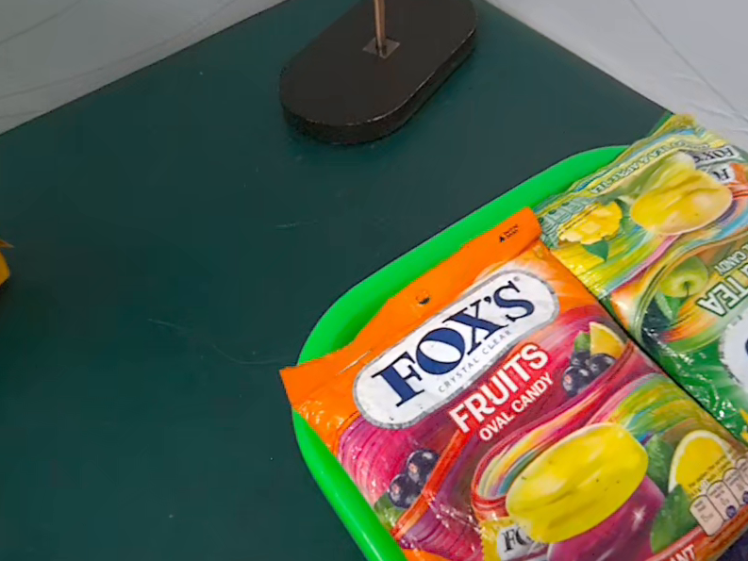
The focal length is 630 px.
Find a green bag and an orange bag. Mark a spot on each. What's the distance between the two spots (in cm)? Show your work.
Green bag: at (713, 258), depth ≈ 28.7 cm
Orange bag: at (562, 490), depth ≈ 24.0 cm
Difference across the image ≈ 11.8 cm
Depth difference = 28.7 - 24.0 = 4.7 cm
Distance = √(difference across the image² + depth difference²) = √(11.8² + 4.7²) = 12.7 cm
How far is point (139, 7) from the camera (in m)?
0.580
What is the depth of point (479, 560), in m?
0.233
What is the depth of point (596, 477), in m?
0.240
